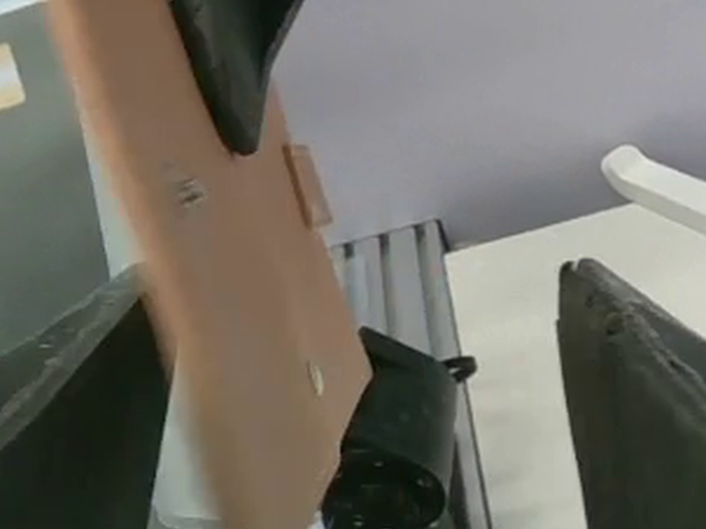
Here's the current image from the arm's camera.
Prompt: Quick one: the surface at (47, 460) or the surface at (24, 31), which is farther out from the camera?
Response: the surface at (24, 31)

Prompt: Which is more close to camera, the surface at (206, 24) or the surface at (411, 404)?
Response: the surface at (206, 24)

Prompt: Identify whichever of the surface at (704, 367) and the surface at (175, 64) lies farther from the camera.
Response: the surface at (175, 64)

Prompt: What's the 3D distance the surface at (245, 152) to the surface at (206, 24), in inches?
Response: 1.0 inches

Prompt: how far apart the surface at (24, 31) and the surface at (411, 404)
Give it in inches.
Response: 13.3 inches

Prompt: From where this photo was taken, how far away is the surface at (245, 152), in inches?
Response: 7.5 inches

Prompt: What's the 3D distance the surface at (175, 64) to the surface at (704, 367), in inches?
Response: 4.2 inches

